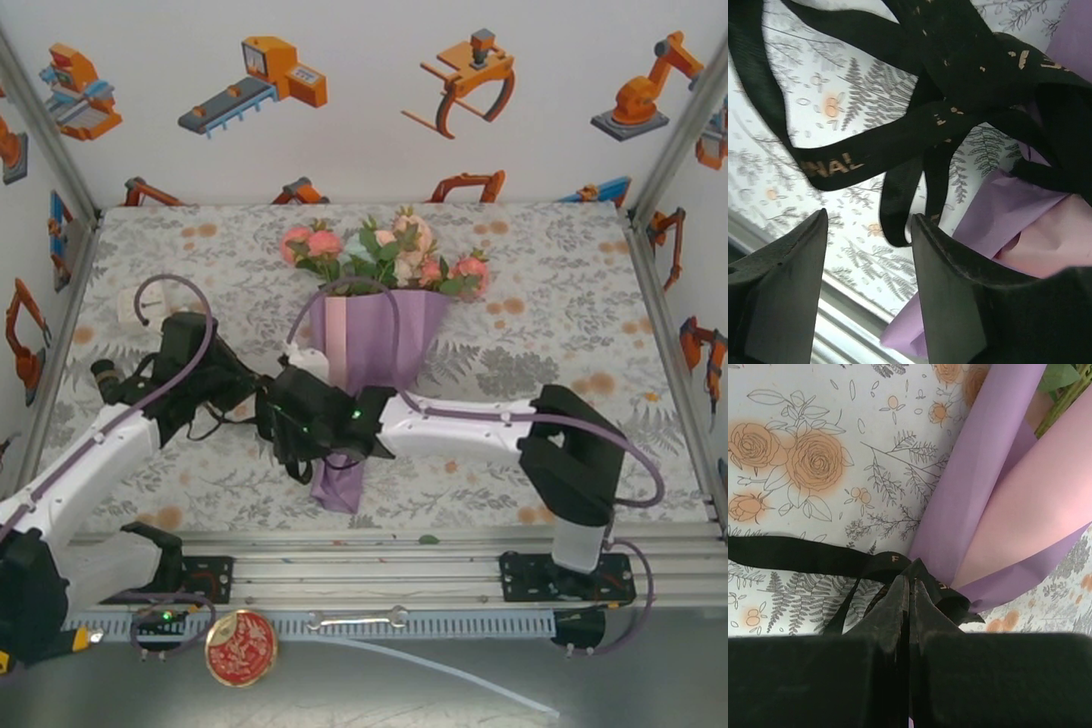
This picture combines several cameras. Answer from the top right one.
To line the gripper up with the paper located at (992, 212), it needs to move 64 mm right.
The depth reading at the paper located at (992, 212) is 153 mm.
